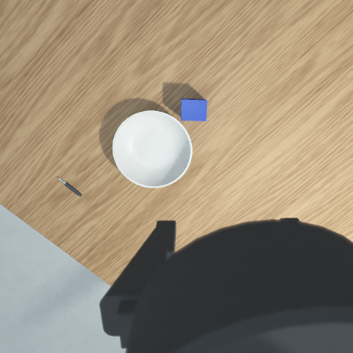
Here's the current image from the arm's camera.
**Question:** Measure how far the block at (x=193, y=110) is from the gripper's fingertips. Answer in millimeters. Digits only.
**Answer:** 277

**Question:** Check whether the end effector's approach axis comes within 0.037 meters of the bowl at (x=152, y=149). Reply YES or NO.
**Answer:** NO

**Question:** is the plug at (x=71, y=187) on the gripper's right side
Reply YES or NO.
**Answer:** NO

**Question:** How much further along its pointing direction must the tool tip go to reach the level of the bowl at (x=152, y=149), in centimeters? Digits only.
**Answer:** 30.6

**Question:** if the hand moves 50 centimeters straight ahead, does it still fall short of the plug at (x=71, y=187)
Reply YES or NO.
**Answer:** NO

